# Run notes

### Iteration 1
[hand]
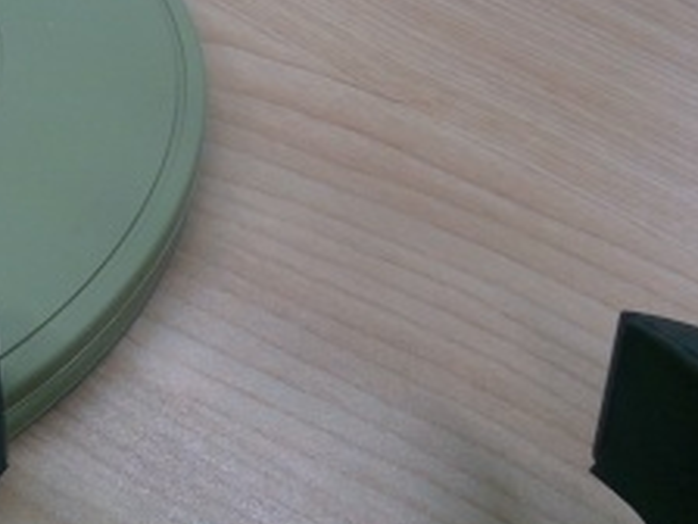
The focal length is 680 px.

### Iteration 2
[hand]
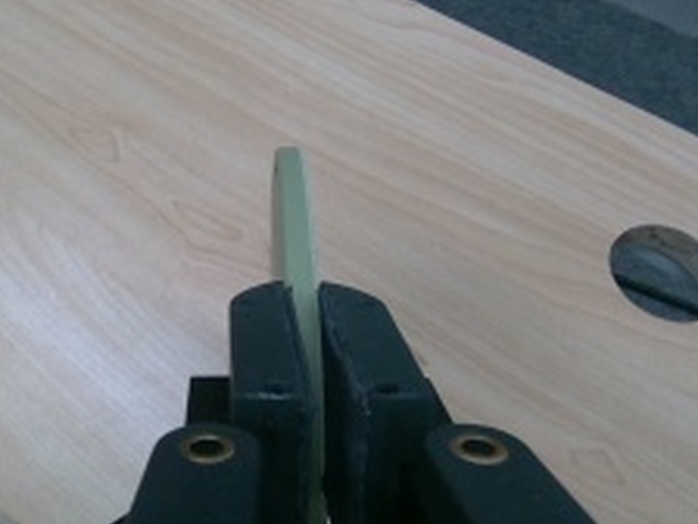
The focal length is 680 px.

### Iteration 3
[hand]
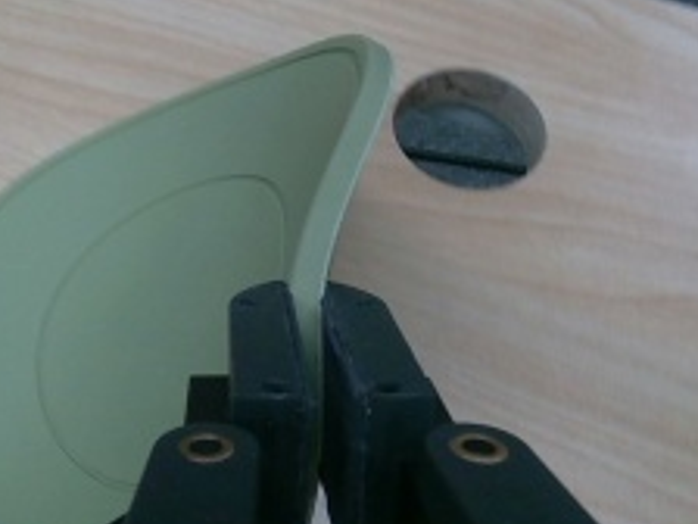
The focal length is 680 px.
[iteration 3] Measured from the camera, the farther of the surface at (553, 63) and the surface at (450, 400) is the surface at (553, 63).
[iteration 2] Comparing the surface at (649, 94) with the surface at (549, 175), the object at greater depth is the surface at (649, 94).
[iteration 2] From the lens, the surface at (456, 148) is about 345 mm away.
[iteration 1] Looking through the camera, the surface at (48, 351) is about 85 mm away.
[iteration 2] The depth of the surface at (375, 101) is 354 mm.
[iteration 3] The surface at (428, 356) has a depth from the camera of 194 mm.
